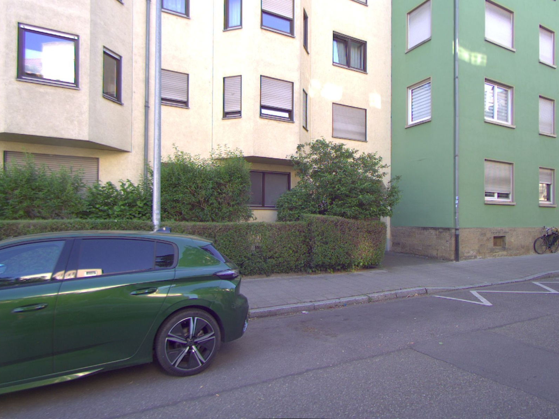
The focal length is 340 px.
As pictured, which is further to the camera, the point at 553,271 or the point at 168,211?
the point at 553,271

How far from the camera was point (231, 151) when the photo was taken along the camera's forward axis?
35.5 ft

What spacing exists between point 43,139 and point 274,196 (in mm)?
6745

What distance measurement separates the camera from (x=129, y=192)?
8341 mm

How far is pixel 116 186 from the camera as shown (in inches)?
392

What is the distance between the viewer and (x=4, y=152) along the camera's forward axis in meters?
8.91

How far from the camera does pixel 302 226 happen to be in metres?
8.88

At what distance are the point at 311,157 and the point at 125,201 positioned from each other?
17.3 feet

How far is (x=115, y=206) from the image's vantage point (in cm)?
806

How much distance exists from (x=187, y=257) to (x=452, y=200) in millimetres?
10848

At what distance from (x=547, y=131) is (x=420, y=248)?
8.43 m

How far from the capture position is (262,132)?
1077 cm

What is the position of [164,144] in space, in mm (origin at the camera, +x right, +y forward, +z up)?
(-3445, 10520, 1872)

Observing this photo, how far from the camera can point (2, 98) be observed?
805 cm

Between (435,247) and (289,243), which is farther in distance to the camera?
(435,247)

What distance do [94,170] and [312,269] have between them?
6.57m

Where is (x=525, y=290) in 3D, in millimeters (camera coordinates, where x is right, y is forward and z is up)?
(5530, 7469, -1748)

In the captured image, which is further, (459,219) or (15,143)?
(459,219)

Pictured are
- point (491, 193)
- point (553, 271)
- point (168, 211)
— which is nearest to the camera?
point (168, 211)

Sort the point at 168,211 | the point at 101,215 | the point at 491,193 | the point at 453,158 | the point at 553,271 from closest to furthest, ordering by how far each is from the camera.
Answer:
the point at 101,215
the point at 168,211
the point at 553,271
the point at 453,158
the point at 491,193

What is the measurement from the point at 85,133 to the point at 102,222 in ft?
10.2

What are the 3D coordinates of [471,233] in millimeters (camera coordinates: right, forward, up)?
(7040, 12287, -845)

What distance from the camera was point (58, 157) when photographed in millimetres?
9406
